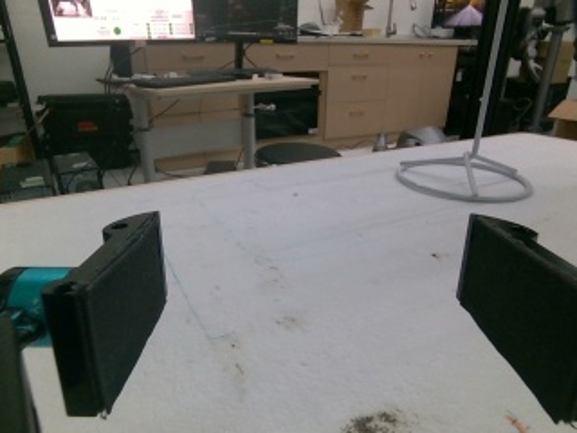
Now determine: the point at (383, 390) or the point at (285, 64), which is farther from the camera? The point at (285, 64) is deeper.
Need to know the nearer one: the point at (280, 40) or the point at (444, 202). The point at (444, 202) is in front.
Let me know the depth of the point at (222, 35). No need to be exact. 1.8 m, roughly.
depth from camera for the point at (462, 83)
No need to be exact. Around 3.0 m.
